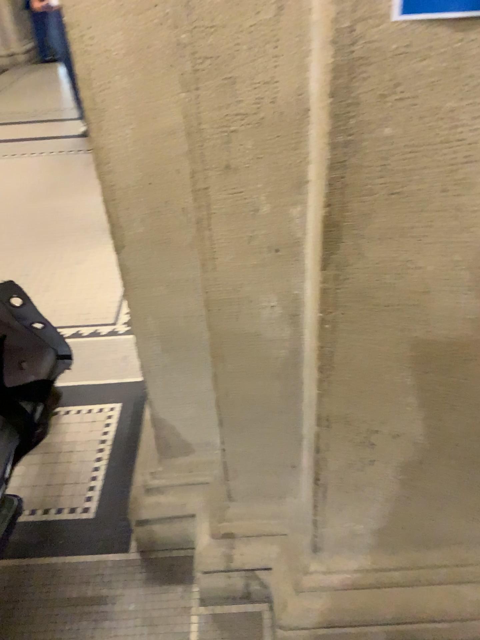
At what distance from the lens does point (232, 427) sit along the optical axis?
1115mm

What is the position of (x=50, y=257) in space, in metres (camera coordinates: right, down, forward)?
(-1.06, -0.34, 2.96)

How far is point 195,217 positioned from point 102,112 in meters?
0.25

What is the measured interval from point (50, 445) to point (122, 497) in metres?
0.36

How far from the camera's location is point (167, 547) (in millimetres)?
1476

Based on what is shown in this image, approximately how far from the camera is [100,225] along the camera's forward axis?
3297 millimetres

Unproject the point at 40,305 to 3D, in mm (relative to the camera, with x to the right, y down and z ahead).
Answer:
(-952, -62, 2525)

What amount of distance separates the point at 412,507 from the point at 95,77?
0.99m

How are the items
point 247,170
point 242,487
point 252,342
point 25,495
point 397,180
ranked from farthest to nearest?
1. point 25,495
2. point 242,487
3. point 252,342
4. point 247,170
5. point 397,180

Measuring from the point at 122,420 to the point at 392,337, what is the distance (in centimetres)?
132

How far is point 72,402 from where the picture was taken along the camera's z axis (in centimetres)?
200

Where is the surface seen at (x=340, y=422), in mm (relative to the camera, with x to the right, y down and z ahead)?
(171, 181, 923)

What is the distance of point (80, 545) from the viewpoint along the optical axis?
152 cm

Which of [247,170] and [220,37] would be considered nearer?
[220,37]

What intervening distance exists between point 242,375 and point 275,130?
469 mm

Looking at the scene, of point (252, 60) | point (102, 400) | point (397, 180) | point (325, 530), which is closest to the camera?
point (397, 180)

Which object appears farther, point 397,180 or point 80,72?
point 80,72

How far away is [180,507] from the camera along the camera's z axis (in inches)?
55.6

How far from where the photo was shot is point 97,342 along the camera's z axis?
230 cm

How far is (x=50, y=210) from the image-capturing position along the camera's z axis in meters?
3.53

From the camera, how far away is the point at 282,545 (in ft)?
4.08

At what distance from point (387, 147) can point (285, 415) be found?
0.62 m

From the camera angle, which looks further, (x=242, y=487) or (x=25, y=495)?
(x=25, y=495)
